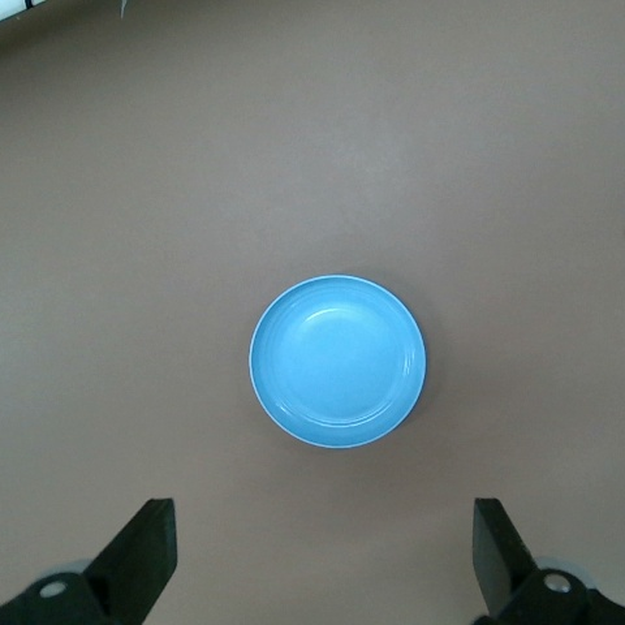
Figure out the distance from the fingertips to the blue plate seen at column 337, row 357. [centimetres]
41.8
